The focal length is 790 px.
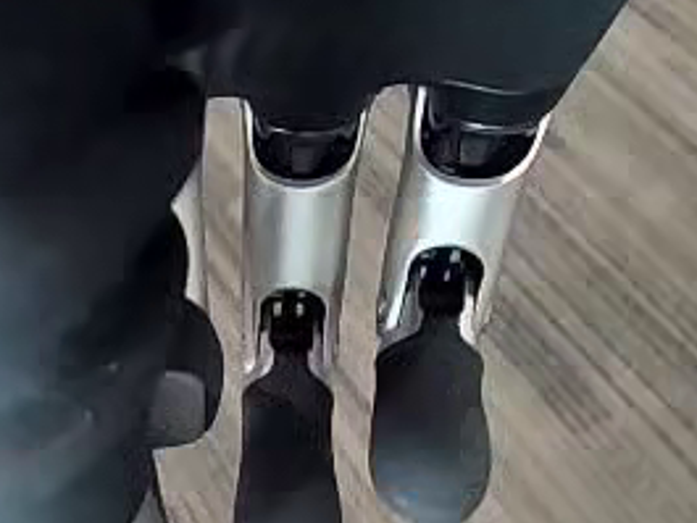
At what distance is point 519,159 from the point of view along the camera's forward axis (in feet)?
0.381

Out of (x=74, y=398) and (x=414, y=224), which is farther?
(x=414, y=224)

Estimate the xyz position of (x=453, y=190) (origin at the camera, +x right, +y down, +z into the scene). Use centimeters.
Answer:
(1.4, -0.9, 11.6)

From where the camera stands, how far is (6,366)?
6.0cm

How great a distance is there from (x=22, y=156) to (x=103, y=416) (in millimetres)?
28

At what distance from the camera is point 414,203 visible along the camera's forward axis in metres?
0.121

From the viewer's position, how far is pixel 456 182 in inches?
4.56

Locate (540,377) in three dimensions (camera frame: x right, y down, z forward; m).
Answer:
(0.128, 0.081, 0.580)

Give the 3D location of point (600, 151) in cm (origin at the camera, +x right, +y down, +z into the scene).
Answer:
(17.5, -7.6, 63.4)

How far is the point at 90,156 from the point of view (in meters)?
0.061

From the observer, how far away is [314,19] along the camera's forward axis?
0.269 feet

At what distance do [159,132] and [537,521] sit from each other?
1.732 feet

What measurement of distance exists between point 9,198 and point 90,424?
26mm

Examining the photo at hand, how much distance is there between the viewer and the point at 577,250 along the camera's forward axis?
0.609 meters

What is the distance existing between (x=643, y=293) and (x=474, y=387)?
497mm

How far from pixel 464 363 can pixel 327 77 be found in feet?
0.163

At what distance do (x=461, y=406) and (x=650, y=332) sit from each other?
49.3cm

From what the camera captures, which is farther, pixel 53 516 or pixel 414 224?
pixel 414 224

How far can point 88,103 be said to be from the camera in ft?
0.197

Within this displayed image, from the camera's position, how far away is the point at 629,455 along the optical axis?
1.794 feet
